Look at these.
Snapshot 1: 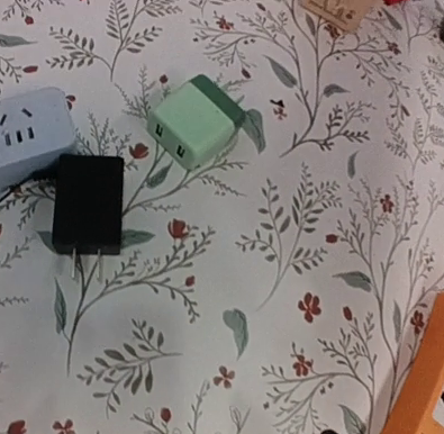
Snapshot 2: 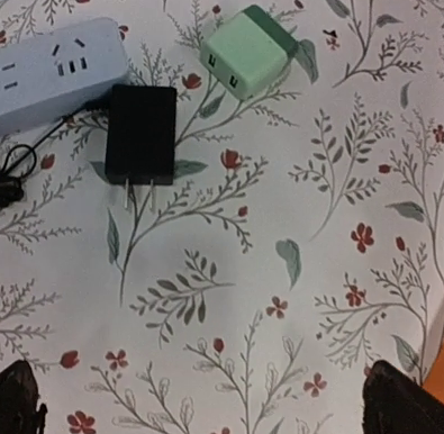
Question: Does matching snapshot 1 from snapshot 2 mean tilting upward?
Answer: yes

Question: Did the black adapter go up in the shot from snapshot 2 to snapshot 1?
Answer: no

